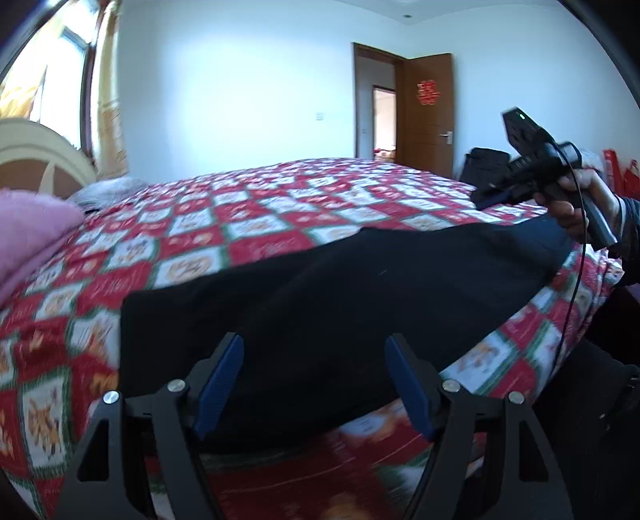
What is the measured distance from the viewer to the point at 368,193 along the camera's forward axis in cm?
56.3

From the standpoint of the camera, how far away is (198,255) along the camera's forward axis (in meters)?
0.263

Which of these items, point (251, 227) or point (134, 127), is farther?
point (134, 127)

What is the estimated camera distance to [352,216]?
0.406 metres

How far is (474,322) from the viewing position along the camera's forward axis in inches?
6.68

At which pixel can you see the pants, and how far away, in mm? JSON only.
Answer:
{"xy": [340, 303], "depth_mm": 175}

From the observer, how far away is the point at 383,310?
0.174 m

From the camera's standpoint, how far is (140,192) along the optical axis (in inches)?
36.77

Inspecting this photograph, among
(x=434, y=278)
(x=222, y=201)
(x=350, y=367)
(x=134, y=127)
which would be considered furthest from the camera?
(x=134, y=127)

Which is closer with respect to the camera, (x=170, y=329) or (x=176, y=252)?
(x=170, y=329)

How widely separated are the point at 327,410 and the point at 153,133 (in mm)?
2505

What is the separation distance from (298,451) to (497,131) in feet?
9.526

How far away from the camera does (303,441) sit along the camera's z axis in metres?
0.109

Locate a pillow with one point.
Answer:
(32,227)

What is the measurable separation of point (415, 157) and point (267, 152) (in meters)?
1.868

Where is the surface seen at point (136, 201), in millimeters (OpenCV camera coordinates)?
(-626, -254, 681)

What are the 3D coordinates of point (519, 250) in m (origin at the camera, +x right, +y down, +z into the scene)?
(0.302, -0.033, 0.262)

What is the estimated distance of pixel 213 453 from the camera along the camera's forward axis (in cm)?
9.5

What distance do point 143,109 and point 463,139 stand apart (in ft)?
10.901
